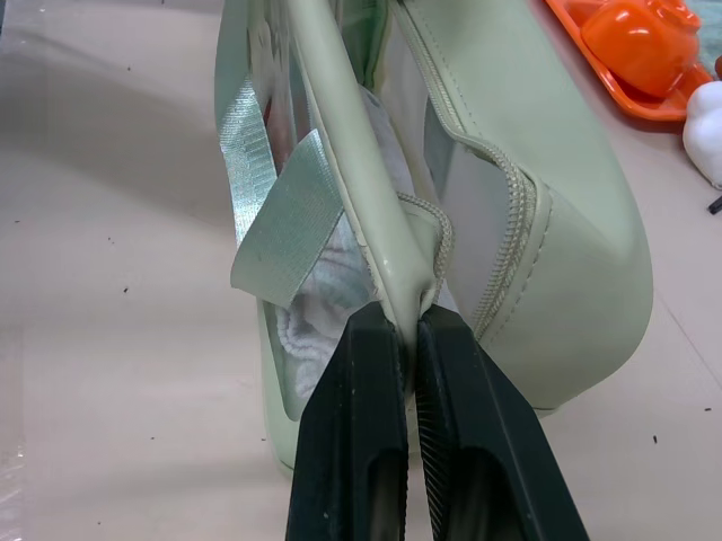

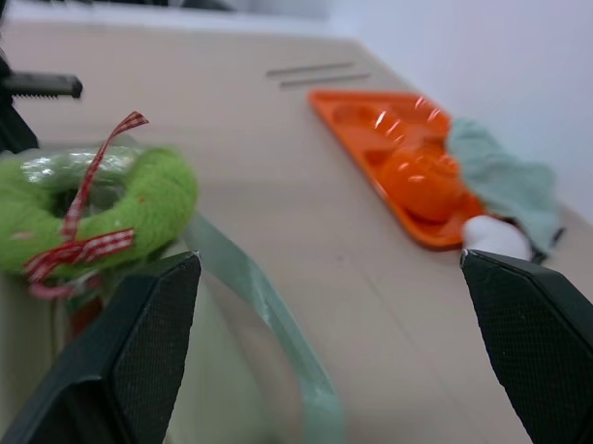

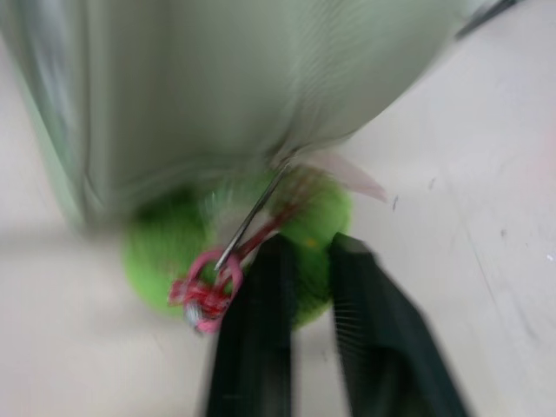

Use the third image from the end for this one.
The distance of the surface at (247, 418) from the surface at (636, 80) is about 43.8 cm.
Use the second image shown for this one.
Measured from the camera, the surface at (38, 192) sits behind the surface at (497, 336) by 9.3 cm.
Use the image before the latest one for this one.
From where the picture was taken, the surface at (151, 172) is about 18.6 cm away.
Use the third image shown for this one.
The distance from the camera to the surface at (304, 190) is 10.2 cm.
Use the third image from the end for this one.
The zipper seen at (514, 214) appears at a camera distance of 9.4 cm.
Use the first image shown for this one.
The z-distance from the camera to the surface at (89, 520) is 17.5 cm.
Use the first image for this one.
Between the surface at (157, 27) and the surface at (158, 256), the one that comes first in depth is the surface at (158, 256).
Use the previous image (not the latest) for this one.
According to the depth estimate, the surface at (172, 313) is 7.9 cm from the camera.
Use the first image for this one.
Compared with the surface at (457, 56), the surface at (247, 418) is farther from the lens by 7.4 cm.
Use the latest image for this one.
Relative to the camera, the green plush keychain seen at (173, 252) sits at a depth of 10.6 cm.
